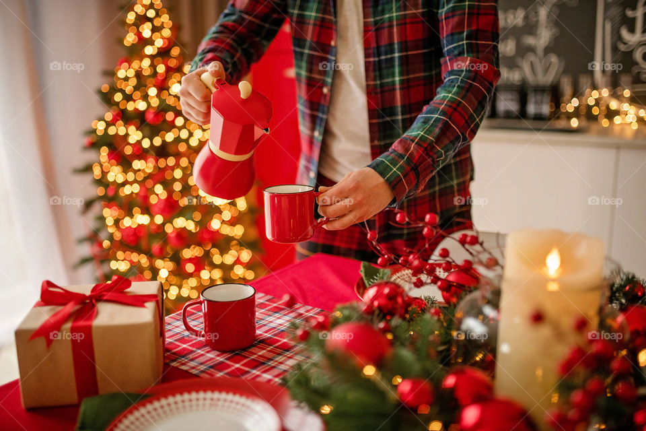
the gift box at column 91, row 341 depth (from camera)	1080 mm
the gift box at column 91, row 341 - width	211 mm
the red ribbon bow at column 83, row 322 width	176 mm
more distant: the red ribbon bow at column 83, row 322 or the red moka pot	the red moka pot
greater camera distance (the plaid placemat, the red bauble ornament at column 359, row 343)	the plaid placemat
